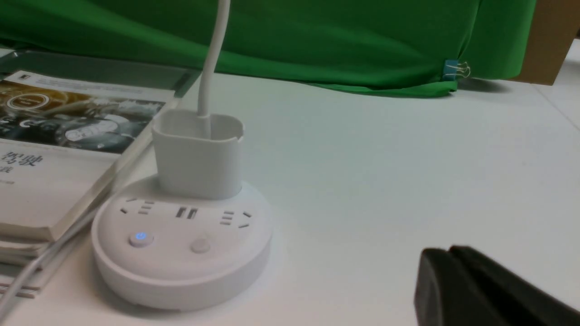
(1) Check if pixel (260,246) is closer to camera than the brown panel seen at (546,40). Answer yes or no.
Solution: yes
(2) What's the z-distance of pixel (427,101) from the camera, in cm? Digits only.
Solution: 62.8
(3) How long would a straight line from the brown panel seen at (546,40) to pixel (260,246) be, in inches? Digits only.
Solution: 24.3
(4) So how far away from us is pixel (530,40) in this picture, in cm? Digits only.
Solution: 66.3
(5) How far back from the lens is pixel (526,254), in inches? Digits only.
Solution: 14.2
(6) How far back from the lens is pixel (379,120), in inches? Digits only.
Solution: 21.8
